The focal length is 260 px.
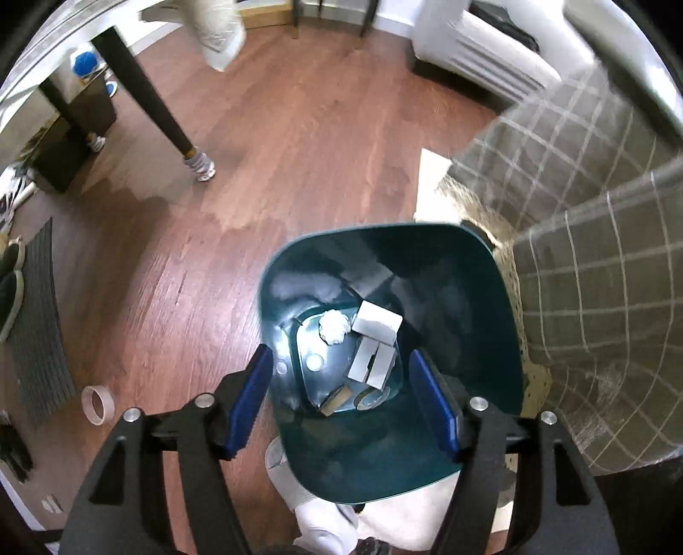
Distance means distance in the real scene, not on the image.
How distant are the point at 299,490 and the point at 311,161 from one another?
66.7 centimetres

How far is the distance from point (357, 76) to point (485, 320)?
910 millimetres

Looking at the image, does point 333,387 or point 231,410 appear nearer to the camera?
point 231,410

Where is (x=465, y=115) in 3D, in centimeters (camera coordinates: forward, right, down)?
(75.0, 47.2, -62.5)

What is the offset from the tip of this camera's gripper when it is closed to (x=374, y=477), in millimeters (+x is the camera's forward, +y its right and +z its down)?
(54, 31, 138)

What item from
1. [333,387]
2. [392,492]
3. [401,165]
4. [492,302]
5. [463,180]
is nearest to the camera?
[392,492]

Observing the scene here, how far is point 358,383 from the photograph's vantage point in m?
0.436

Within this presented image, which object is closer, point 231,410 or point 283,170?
point 231,410

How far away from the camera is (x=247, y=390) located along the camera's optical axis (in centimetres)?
8.3

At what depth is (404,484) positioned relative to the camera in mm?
163

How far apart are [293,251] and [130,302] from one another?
1.495 ft

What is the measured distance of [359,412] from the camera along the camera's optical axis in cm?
41.6

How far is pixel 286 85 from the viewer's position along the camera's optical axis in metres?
0.655

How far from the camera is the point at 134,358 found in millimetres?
391

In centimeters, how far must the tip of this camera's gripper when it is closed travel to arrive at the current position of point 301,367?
33.2

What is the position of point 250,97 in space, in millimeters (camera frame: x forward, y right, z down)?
(621, -272, -568)

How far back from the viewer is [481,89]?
86.5 centimetres

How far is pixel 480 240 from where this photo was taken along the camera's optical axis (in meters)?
0.225

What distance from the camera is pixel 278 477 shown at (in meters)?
0.340

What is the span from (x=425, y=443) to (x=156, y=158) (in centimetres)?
83.1

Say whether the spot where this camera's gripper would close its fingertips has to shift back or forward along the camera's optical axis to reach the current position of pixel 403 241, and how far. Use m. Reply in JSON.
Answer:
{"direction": "forward", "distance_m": 0.122}

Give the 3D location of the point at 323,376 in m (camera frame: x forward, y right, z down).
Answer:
(0.437, -0.028, 0.163)

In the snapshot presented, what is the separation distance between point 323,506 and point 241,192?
623 millimetres

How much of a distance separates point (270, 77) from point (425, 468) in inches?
40.82

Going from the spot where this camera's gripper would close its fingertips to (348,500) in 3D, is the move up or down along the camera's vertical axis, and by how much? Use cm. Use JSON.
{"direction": "down", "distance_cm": 13.1}

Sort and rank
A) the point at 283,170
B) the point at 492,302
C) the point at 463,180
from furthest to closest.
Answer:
the point at 283,170
the point at 463,180
the point at 492,302

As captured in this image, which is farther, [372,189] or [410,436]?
[372,189]
